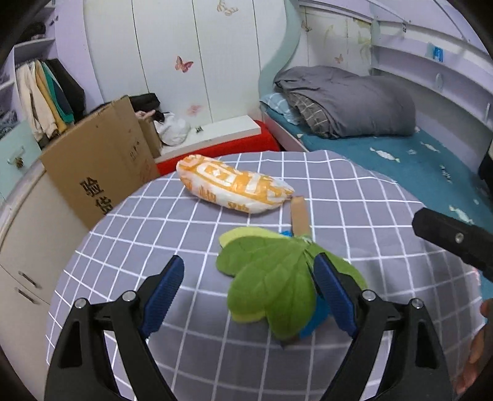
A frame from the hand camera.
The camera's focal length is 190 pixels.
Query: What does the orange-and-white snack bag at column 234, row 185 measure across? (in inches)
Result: Around 1.6 inches, I'd say.
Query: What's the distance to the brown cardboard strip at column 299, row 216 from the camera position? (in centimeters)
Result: It's 18.8 centimeters away.
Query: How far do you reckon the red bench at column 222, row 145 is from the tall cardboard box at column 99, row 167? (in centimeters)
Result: About 70.7 centimeters, straight-line.
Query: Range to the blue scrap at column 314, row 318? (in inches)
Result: The depth is 4.3 inches.
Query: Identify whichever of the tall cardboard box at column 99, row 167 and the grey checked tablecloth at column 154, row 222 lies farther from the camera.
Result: The tall cardboard box, it's more distant.
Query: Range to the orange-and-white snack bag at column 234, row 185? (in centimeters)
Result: Close to 18.5 centimeters.
